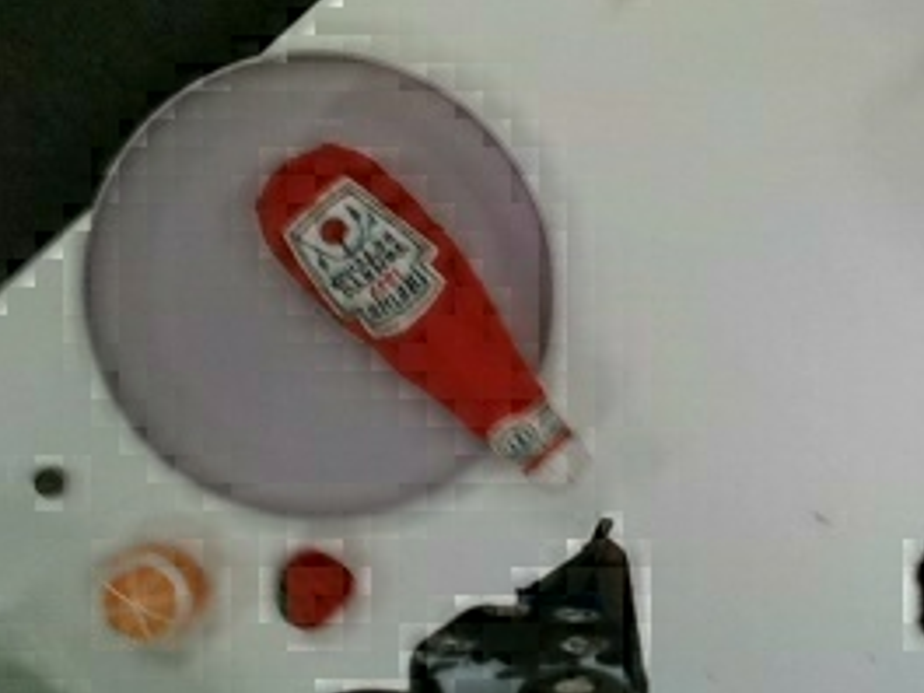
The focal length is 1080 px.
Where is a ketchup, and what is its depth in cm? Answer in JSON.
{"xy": [414, 313], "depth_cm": 52.9}
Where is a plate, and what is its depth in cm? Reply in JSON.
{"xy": [197, 383], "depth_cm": 56.4}
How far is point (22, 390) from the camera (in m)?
0.567
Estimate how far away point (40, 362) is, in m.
0.564
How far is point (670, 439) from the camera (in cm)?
57.5
